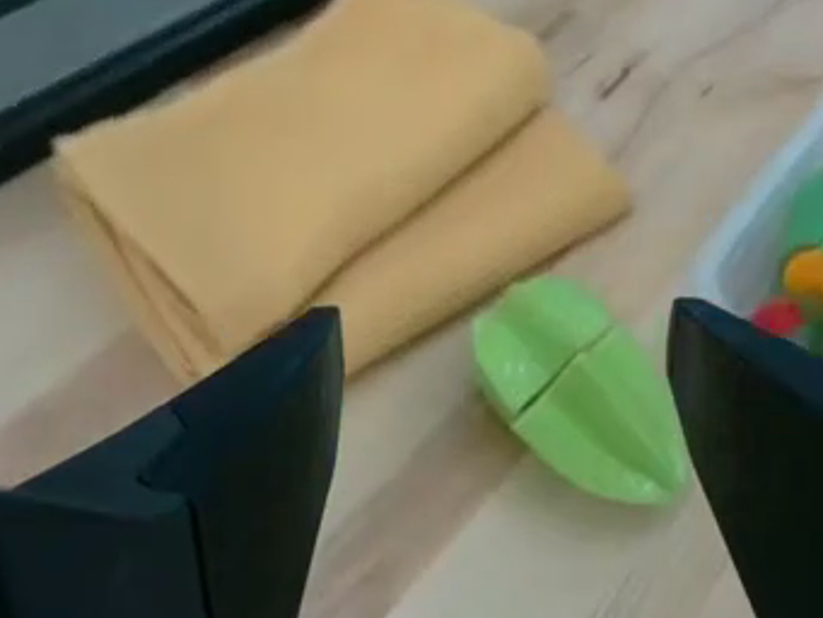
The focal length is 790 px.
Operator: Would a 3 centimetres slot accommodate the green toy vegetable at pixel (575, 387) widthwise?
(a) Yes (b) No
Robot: b
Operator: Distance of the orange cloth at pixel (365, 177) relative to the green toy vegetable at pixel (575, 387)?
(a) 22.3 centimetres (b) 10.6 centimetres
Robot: b
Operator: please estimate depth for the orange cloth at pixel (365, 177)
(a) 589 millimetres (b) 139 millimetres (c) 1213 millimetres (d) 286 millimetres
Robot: d
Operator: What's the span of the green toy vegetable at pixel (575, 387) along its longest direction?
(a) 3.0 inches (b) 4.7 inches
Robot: a
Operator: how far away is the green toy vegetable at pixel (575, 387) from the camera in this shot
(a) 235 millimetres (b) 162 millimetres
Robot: a
